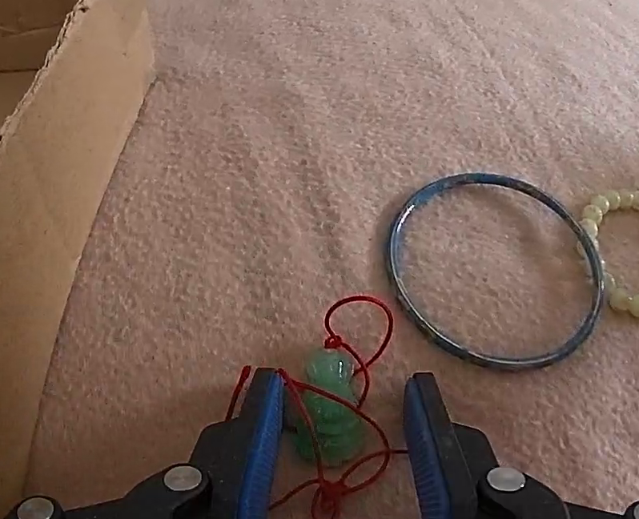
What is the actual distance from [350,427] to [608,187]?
0.445ft

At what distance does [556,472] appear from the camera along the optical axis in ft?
0.367

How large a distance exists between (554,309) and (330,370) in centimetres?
7.1

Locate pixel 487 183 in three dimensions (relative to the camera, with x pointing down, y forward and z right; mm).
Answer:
(-26, 161, 57)

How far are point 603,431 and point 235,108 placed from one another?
0.536 ft

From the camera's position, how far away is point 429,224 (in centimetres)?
15.2

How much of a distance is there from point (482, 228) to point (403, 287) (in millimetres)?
36

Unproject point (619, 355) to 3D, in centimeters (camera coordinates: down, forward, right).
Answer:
(3.0, 13.1, 9.2)

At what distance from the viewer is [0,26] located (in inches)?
6.48

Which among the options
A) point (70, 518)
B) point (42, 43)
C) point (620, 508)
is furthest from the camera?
point (42, 43)

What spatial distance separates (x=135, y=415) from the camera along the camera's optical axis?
0.116 meters

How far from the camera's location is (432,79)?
7.53 inches

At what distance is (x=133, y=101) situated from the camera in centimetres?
16.1

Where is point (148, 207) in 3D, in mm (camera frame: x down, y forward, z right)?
(-17, 150, -54)

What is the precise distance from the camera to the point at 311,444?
0.114 meters

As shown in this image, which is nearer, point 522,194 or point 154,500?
point 154,500

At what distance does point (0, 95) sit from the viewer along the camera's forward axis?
0.171m

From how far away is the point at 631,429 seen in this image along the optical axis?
0.118 m

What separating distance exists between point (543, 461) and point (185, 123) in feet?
0.523

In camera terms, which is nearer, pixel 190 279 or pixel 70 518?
pixel 70 518

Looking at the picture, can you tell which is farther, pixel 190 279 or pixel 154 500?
pixel 190 279

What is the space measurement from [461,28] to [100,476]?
0.236 metres

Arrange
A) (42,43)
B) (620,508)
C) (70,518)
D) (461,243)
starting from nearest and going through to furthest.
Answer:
(70,518)
(620,508)
(461,243)
(42,43)
